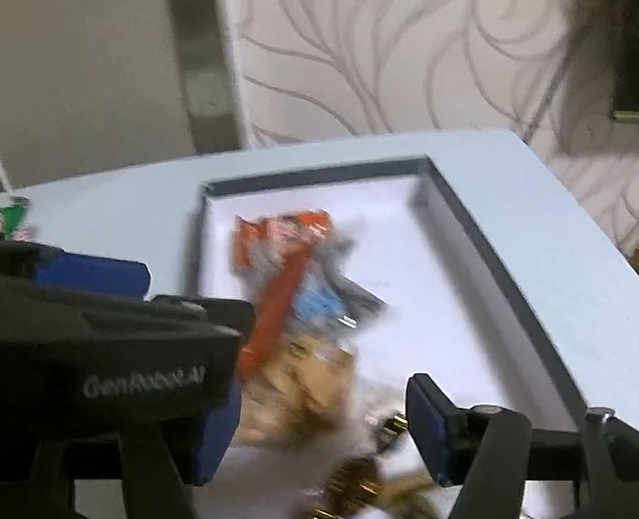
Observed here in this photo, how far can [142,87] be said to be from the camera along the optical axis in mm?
526

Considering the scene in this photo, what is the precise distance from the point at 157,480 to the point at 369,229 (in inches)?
12.31

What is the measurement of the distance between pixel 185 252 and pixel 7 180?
1.273 ft

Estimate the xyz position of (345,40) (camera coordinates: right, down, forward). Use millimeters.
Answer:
(30, -253, 556)

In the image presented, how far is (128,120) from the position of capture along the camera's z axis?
0.55 m

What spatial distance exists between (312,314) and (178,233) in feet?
0.55

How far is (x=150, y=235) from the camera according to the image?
397 mm

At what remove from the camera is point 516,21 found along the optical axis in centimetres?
53.8

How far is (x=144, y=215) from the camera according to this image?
1.380ft

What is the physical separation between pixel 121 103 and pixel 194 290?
31.4cm

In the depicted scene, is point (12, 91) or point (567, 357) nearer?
point (567, 357)

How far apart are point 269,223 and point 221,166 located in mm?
155

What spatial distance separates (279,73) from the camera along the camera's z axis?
1.898 feet

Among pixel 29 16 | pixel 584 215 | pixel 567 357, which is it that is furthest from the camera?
pixel 29 16

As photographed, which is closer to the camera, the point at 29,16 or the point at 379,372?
the point at 379,372

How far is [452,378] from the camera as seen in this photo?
26.0 cm

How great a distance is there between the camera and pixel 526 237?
358mm

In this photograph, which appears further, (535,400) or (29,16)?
(29,16)

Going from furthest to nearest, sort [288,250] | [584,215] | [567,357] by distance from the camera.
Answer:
[584,215] > [288,250] > [567,357]

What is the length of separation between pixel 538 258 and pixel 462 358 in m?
0.12

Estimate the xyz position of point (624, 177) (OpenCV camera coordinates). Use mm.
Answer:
(453, -124, 664)

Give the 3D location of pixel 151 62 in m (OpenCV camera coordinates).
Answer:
(-0.182, -0.214, 0.510)

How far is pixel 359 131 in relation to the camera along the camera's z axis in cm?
62.7
